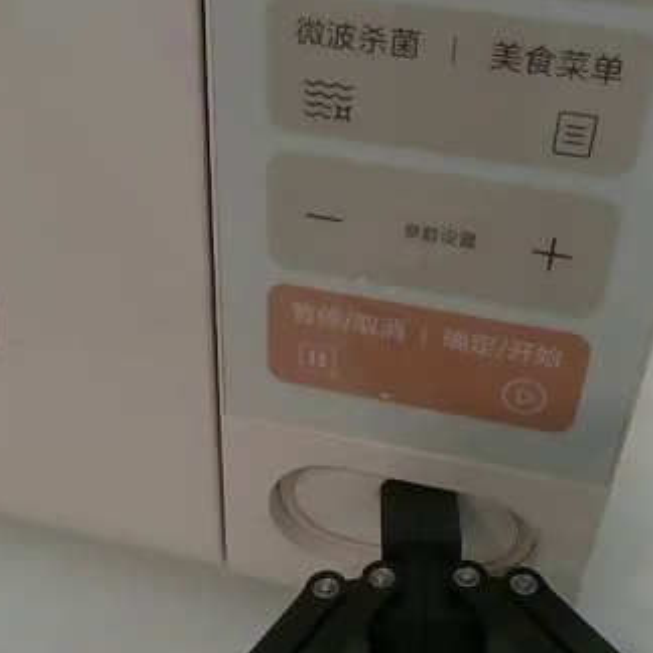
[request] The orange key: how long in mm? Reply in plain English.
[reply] The estimate for the length of the orange key is 59 millimetres.
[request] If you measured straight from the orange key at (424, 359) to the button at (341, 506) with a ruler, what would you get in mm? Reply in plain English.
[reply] Going straight from the orange key to the button covers 47 millimetres.
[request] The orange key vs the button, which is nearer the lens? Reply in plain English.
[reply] In the depth comparison of the orange key and the button, the closer one is the orange key.
